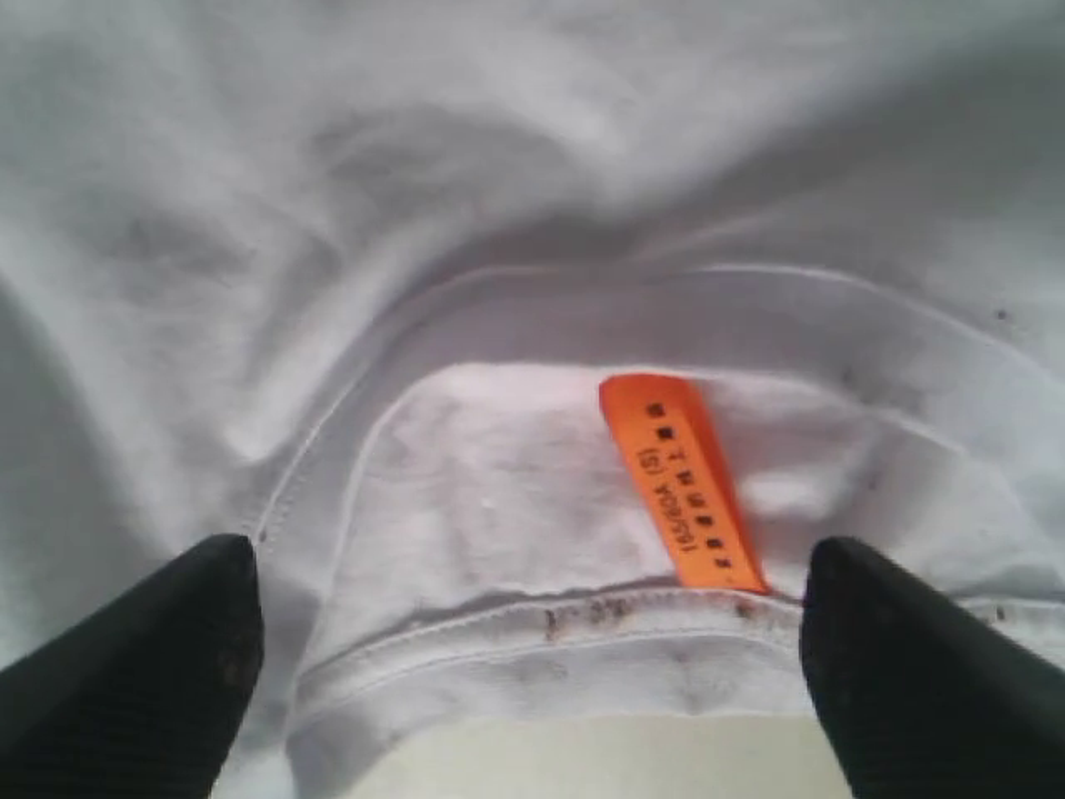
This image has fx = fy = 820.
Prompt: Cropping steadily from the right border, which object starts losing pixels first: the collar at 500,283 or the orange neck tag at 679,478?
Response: The orange neck tag.

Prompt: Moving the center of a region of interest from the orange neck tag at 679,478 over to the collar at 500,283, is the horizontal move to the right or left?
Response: Left.

